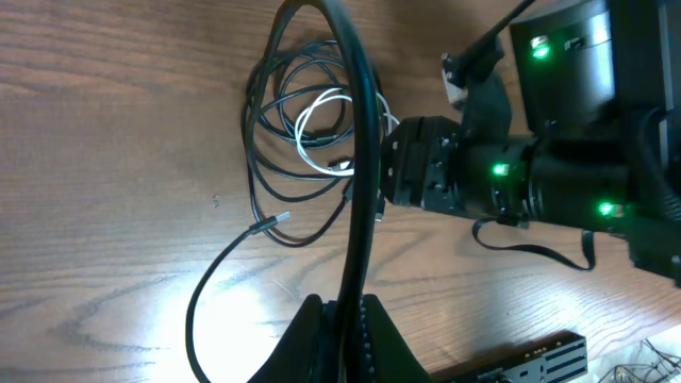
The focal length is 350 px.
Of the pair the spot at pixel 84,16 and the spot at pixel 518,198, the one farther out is the spot at pixel 84,16.
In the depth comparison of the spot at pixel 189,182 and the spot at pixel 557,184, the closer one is the spot at pixel 557,184.
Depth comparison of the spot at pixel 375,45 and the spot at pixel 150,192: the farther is the spot at pixel 375,45.
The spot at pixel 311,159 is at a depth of 394mm.
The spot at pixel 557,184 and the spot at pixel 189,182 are 315mm apart.
